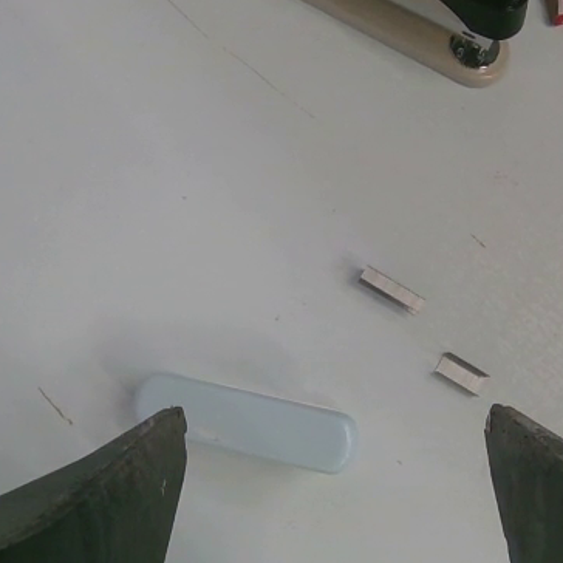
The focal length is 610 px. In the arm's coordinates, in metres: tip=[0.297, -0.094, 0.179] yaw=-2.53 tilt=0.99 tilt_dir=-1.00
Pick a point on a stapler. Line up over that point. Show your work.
Stapler: pixel (447, 16)
Going straight down, the gripper lands at: (322, 410)
Offset right in the image ~ 0.064 m
Offset up in the image ~ 0.197 m
Image right, in the arm's axes = (cos(yaw), sin(yaw)) = (cos(-2.53), sin(-2.53)) = (-0.819, -0.574)
Image up, in the arm's axes = (-sin(yaw), cos(yaw)) = (0.574, -0.819)
Move = offset right * image right + offset up * image up = 0.064 * (-0.819, -0.574) + 0.197 * (0.574, -0.819) = (0.061, -0.198) m
Goal = tip + move = (0.297, -0.094) + (0.061, -0.198) = (0.358, -0.292) m
Distance to move = sqrt(0.061**2 + (-0.198)**2) = 0.207 m
Already lined up (within 0.02 m)? 0.207 >= 0.02, so no
